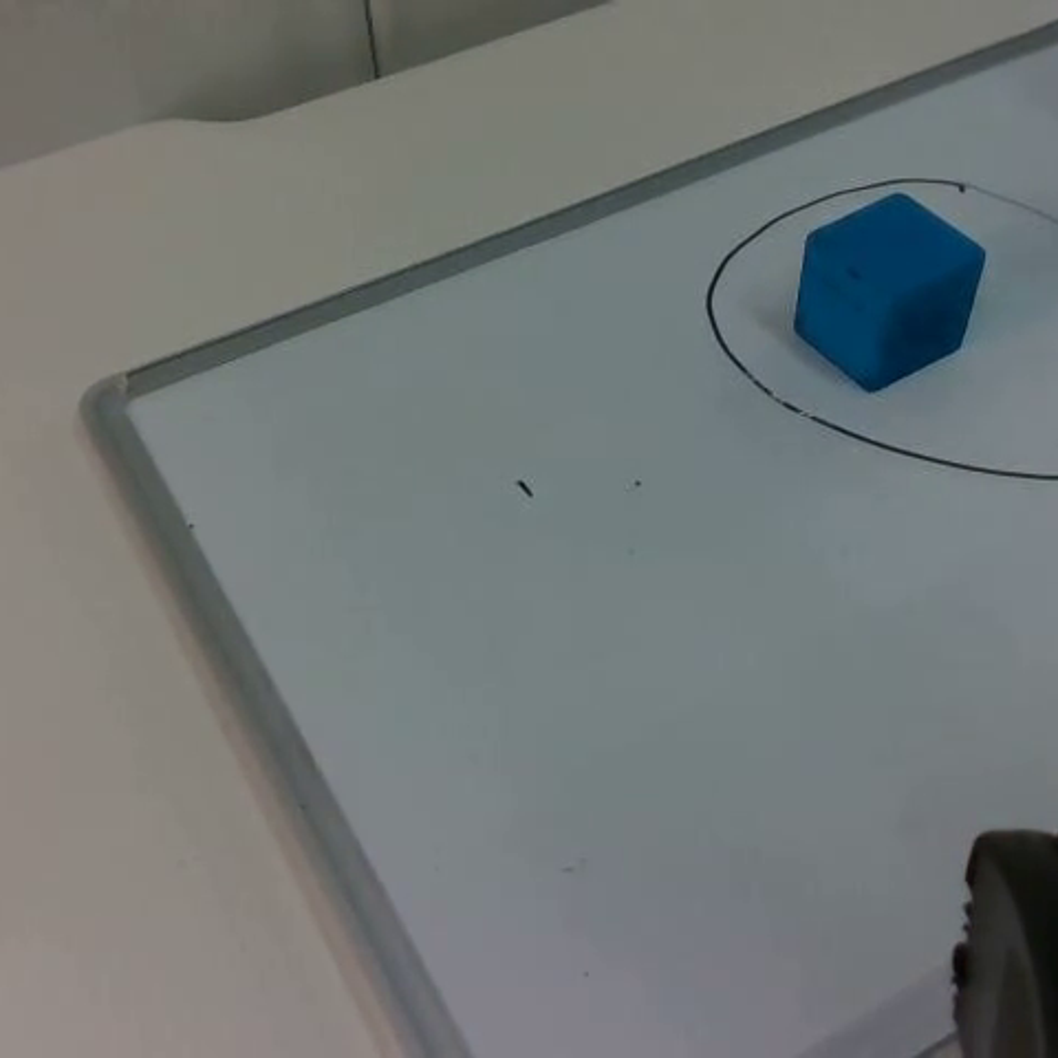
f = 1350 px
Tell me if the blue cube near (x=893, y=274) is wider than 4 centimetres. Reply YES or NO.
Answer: YES
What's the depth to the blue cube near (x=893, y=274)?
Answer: It's roughly 51.8 centimetres from the lens.
